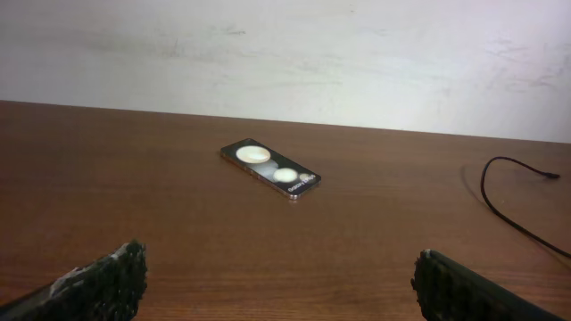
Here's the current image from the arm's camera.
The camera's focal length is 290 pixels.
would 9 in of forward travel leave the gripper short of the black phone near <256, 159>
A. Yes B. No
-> A
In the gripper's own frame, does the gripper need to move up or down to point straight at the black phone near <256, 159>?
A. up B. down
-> B
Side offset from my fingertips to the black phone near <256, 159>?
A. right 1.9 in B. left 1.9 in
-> B
